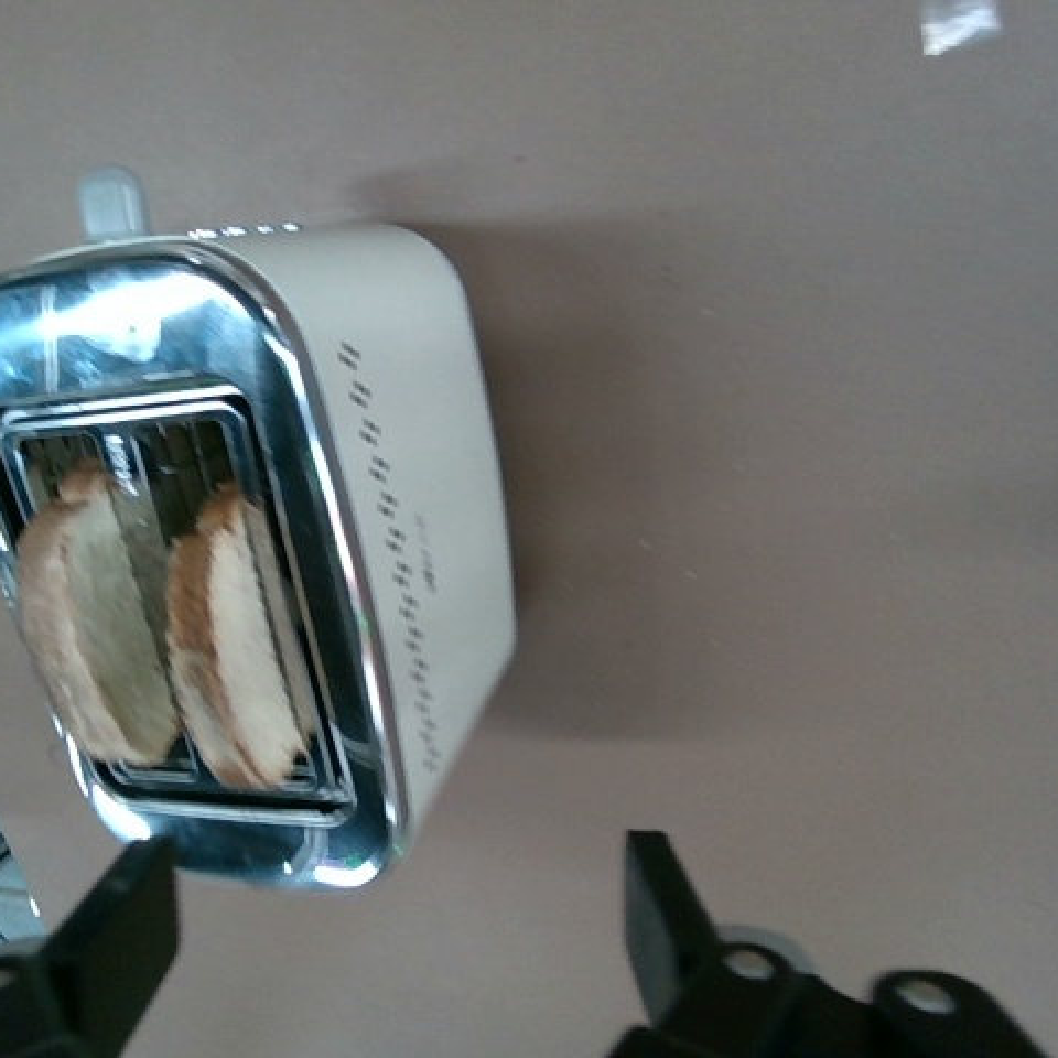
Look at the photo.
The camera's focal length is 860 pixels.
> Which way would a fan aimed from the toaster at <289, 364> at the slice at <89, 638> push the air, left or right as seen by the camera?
left
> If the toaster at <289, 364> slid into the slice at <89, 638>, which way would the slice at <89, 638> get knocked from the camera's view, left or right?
left
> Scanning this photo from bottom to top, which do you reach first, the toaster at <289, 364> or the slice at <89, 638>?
the slice
